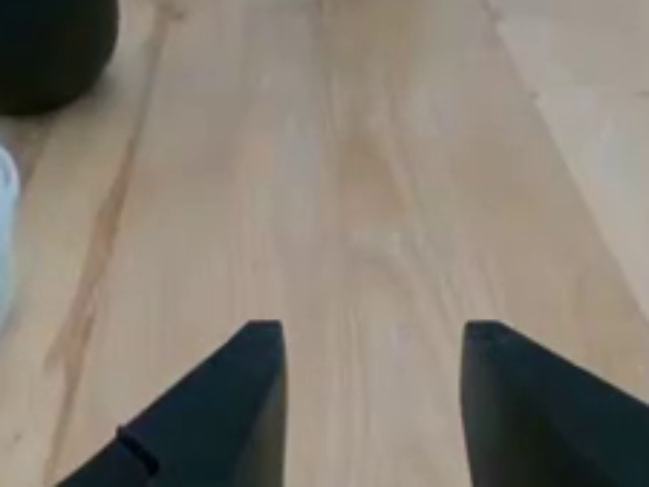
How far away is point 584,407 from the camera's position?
83 millimetres

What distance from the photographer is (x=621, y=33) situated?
0.496 metres

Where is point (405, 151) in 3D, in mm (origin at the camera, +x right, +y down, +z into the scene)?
(35, -41, 412)

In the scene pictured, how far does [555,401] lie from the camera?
84mm

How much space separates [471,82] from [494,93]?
0.018m

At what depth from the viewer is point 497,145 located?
41.0 centimetres

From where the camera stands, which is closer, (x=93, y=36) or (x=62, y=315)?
(x=62, y=315)

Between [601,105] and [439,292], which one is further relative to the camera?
[601,105]

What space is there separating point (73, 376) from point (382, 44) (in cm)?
27.6

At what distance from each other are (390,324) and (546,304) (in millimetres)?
53

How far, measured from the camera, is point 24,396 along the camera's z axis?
0.993ft

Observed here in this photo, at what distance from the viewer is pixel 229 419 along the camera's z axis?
7.9 cm

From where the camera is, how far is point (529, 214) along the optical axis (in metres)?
0.366

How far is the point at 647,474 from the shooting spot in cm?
7.1

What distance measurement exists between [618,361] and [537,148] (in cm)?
13.4

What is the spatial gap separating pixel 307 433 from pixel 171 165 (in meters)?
0.174

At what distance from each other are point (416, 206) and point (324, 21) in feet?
0.676

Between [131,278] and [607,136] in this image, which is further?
[607,136]

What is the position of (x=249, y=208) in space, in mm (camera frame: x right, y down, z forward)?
(-31, -15, 383)

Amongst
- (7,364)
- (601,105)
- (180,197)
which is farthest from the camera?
(601,105)

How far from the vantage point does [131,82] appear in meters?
0.495

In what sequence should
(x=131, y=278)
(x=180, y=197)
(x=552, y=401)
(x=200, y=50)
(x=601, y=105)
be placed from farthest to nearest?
(x=200, y=50), (x=601, y=105), (x=180, y=197), (x=131, y=278), (x=552, y=401)

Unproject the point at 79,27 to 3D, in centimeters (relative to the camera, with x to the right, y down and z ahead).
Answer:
(-12.0, -10.6, 44.5)
